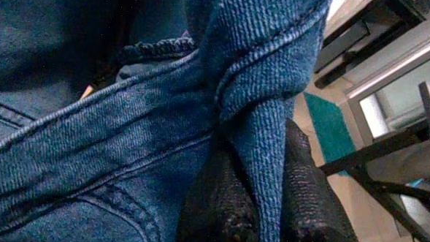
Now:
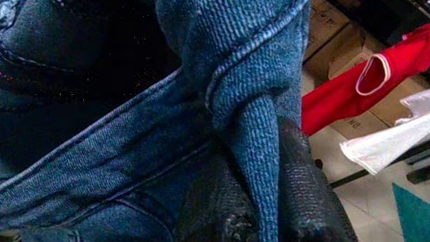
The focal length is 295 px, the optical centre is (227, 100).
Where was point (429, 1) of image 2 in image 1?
out of view
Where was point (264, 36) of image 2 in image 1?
moved
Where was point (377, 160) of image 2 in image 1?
hidden
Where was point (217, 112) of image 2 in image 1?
on the gripper
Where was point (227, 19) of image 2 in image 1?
moved
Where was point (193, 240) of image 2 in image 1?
on the gripper
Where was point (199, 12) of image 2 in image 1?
moved
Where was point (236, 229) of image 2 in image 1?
on the gripper
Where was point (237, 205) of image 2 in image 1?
on the gripper
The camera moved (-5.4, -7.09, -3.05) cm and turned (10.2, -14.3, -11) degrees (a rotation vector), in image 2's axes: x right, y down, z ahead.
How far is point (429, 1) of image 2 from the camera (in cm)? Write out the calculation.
In image 1: out of view, so can't triangulate
Estimated depth ≈ 110.5 cm
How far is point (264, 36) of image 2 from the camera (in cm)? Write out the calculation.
In image 1: it moved, so can't triangulate
Estimated depth ≈ 6.7 cm
